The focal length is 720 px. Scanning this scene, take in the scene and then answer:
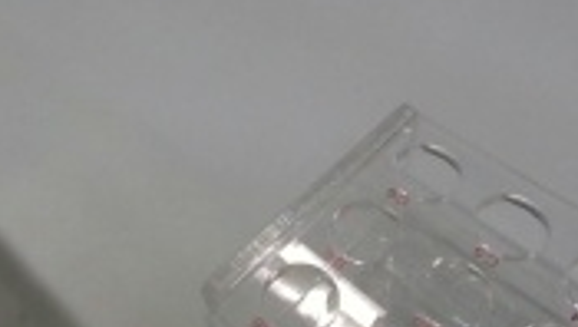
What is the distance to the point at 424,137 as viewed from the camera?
0.192m

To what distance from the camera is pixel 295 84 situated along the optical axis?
0.307 meters

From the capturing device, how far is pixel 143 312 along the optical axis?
24.2 centimetres

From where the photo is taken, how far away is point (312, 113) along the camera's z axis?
11.69 inches

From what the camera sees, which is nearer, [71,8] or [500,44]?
[500,44]

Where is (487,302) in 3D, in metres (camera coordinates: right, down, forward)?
(0.043, 0.030, 0.165)

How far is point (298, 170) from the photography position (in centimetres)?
27.8

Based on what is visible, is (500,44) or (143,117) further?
(500,44)

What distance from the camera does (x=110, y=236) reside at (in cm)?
26.1

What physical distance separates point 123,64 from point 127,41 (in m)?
0.016

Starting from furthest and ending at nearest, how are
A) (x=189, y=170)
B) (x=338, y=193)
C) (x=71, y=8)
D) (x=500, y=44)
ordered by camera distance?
1. (x=71, y=8)
2. (x=500, y=44)
3. (x=189, y=170)
4. (x=338, y=193)

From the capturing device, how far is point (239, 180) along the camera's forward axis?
27.6cm

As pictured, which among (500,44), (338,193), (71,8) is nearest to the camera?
(338,193)

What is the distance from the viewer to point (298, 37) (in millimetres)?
326

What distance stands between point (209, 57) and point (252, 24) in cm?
2.9

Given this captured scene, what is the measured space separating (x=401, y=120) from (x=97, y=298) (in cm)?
12.2

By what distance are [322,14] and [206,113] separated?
0.079 meters

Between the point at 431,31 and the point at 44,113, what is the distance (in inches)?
6.87

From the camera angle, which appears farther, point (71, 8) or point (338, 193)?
point (71, 8)

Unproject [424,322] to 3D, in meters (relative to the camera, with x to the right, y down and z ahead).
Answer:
(0.029, 0.034, 0.162)

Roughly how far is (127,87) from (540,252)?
0.194 meters

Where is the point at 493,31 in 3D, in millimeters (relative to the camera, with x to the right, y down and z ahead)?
(90, -59, 326)

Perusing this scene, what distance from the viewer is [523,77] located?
30.7 cm
